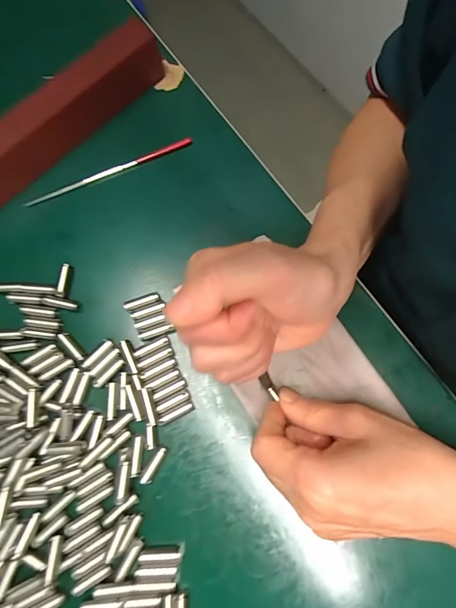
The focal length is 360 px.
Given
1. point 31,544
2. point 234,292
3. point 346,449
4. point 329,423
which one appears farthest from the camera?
point 31,544

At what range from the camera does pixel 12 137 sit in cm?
25.2

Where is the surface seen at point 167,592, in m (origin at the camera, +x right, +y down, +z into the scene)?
(-0.036, 0.174, 0.220)

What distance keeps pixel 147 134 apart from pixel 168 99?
0.117ft

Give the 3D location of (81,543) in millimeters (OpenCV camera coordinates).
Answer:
(-92, 150, 228)

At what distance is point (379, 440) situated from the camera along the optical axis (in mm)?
184

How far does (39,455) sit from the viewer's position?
240mm

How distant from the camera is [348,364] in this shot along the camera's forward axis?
24.1cm

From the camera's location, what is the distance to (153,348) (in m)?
0.253

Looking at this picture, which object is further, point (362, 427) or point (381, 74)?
point (381, 74)

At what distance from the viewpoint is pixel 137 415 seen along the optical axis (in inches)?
9.33

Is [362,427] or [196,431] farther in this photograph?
[196,431]

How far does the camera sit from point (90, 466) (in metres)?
0.235

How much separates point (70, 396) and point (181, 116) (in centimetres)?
24.0

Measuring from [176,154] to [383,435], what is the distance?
0.248 metres

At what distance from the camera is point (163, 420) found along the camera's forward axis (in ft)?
0.788

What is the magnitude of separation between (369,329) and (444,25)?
0.567 feet

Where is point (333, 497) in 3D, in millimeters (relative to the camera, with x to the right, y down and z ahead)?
(49, 90, 170)

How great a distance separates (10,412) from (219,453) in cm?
13.8

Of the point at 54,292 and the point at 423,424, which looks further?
the point at 54,292

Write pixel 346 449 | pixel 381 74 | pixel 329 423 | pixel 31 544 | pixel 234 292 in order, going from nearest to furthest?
pixel 234 292 < pixel 346 449 < pixel 329 423 < pixel 31 544 < pixel 381 74

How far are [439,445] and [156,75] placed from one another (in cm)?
32.7

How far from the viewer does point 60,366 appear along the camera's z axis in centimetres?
25.2
